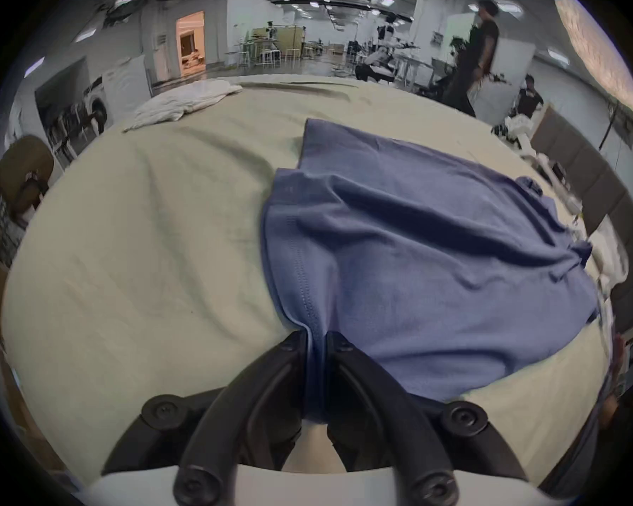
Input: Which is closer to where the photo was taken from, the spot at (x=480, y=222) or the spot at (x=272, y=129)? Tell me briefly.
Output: Should be the spot at (x=480, y=222).
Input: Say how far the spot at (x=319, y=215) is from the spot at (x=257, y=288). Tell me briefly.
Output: Just about 0.067 m.
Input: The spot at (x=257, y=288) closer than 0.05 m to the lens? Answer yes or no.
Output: no
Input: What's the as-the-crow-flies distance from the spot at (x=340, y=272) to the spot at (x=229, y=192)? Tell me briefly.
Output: Estimated: 0.121 m.
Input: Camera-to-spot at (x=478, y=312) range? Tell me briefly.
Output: About 0.118 m from the camera.
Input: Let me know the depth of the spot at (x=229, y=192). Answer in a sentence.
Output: The camera is 0.165 m from the spot at (x=229, y=192).
